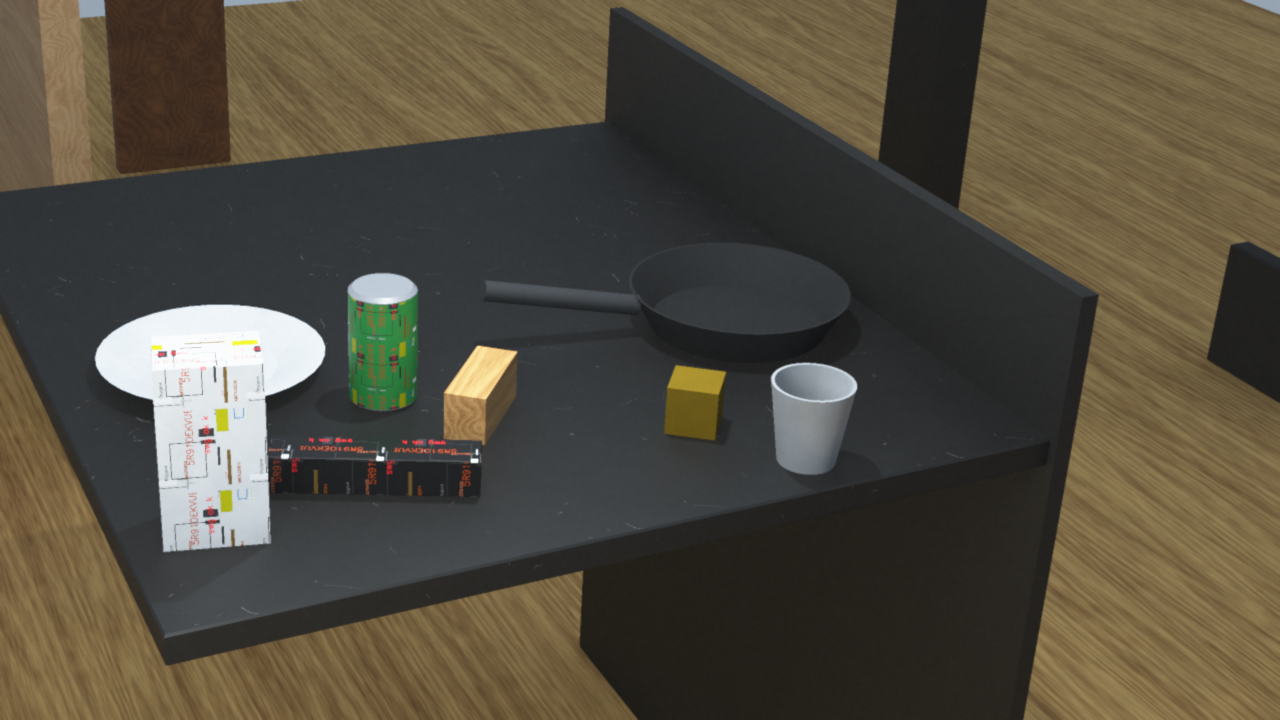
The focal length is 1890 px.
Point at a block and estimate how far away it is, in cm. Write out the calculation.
Location: (695, 402)
Edge pixels: (690, 436), (699, 368)
Size in pixels = sqrt((699 - 690)^2 + (436 - 368)^2) = 69 px
Actual size: about 6.6 cm
Depth = focal length * actual size / size in pixels = 1890 * 6.6 / 69 = 180.8 cm
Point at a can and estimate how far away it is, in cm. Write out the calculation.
Location: (382, 342)
Edge pixels: (382, 273), (382, 412)
Size in pixels = 412 - 273 = 139 px
Actual size: about 13.4 cm
Depth = focal length * actual size / size in pixels = 1890 * 13.4 / 139 = 182.2 cm
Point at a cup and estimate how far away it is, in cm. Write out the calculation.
Location: (810, 415)
Edge pixels: (814, 364), (814, 473)
Size in pixels = 473 - 364 = 109 px
Actual size: about 10.6 cm
Depth = focal length * actual size / size in pixels = 1890 * 10.6 / 109 = 183.8 cm
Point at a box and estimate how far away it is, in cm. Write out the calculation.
Location: (211, 440)
Edge pixels: (205, 334), (217, 547)
Size in pixels = sqrt((217 - 205)^2 + (547 - 334)^2) = 213 px
Actual size: about 18.3 cm
Depth = focal length * actual size / size in pixels = 1890 * 18.3 / 213 = 162.4 cm
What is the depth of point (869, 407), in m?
1.90
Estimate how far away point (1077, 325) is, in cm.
179.3
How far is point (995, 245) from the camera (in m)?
1.89
